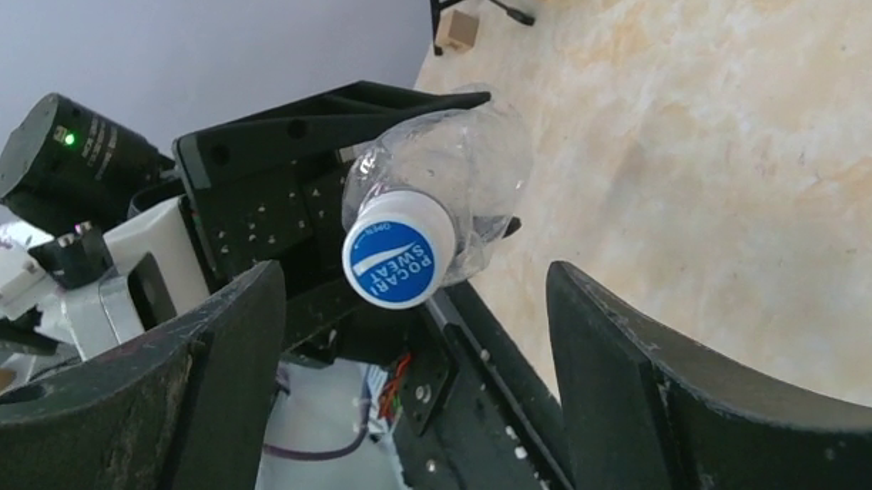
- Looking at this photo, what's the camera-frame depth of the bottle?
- ~20.9 centimeters.
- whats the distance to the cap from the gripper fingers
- ~2.5 centimeters.
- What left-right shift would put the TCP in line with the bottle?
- Right by 0.5 centimeters.
